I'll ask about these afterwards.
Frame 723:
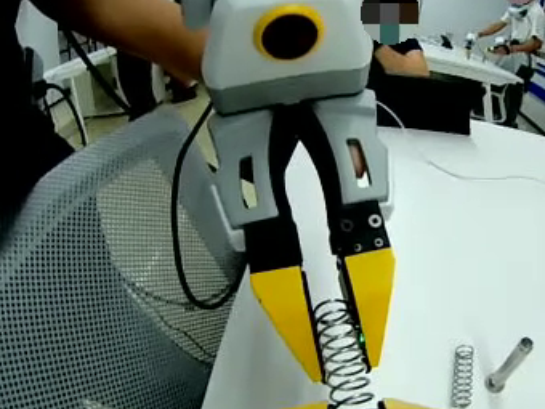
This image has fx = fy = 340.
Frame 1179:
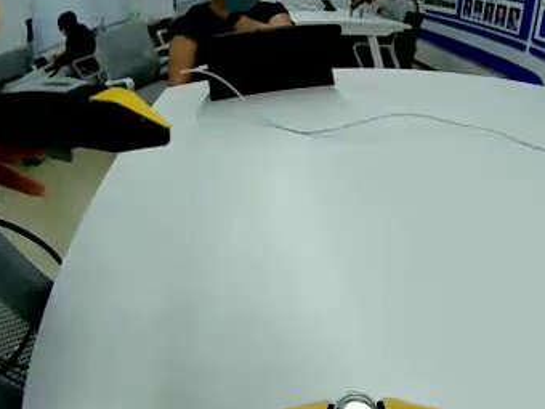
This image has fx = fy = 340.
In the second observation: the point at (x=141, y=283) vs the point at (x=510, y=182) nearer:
the point at (x=141, y=283)
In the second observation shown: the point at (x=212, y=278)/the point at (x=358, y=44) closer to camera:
the point at (x=212, y=278)
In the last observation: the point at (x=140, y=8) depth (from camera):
148.1 inches
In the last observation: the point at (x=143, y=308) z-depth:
8.7 inches
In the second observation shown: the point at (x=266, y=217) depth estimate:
11.3 inches
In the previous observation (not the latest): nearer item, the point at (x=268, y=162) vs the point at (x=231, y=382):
the point at (x=268, y=162)
